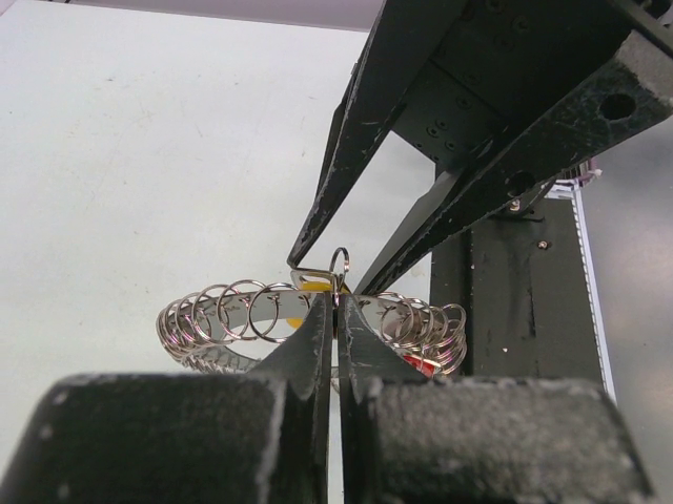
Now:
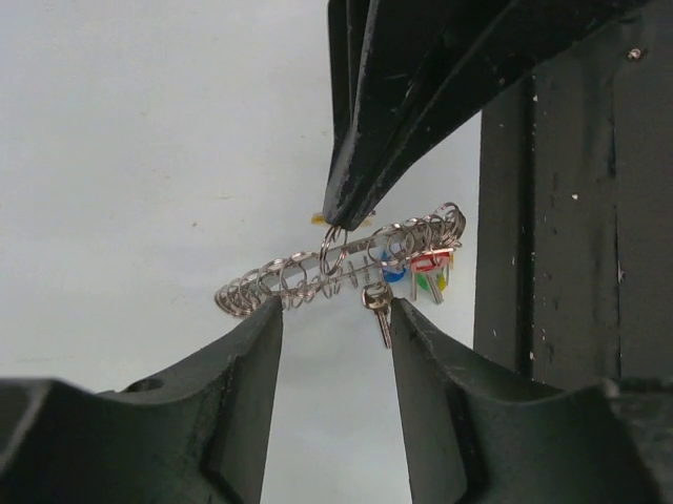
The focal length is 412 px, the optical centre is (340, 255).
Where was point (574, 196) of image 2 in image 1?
[504, 350]
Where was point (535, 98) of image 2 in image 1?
[473, 266]
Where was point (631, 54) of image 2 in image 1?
[540, 244]
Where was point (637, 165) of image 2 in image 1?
[551, 329]
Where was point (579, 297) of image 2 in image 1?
hidden
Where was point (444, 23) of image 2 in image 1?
moved
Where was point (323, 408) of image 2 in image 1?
out of view
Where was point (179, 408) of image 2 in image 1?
on the gripper
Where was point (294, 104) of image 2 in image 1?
[275, 244]
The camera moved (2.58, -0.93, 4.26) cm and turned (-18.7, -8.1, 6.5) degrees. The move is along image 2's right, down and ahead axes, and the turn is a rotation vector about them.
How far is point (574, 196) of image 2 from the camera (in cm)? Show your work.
Match in image 1: (504, 350)
Lens distortion: small
With the camera's turn undone = (504, 350) rotated by (18.7, 8.1, -6.5) degrees = (576, 192)
Disparity in y = 192 - 196 = -4 px, too small to triangulate
Depth by eye ≈ 31.8 cm
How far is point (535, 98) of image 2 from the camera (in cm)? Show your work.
Match in image 1: (473, 266)
Lens distortion: small
With the camera's turn undone = (473, 266) rotated by (18.7, 8.1, -6.5) degrees = (543, 103)
Disparity in x = 543 - 535 = 8 px, too small to triangulate
Depth by eye ≈ 33.7 cm
